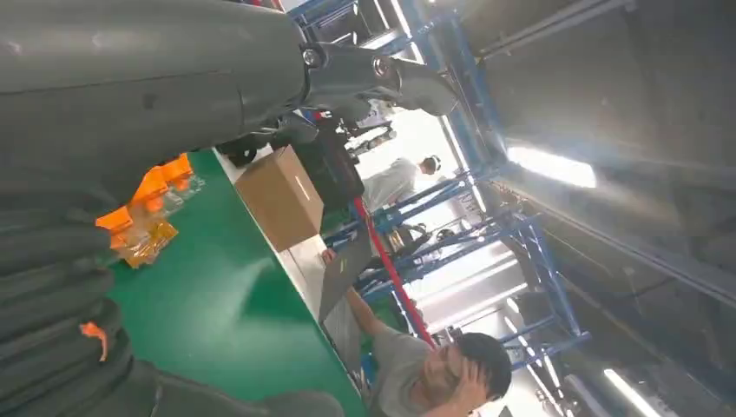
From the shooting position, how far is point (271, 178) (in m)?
0.863

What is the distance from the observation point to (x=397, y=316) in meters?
2.823

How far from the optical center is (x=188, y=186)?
54.3cm
